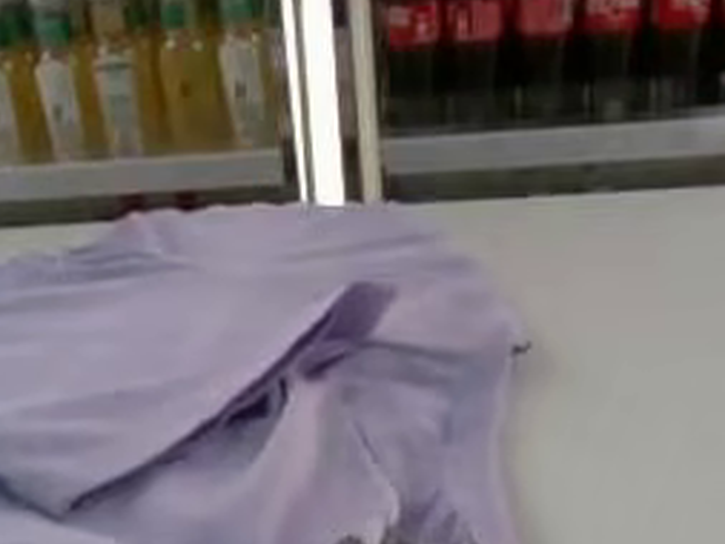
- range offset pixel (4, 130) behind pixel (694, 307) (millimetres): 713
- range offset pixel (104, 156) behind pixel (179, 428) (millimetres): 792
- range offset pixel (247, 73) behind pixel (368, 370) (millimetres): 699
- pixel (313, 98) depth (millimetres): 959
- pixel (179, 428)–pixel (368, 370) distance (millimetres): 79
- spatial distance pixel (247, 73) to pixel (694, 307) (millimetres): 753
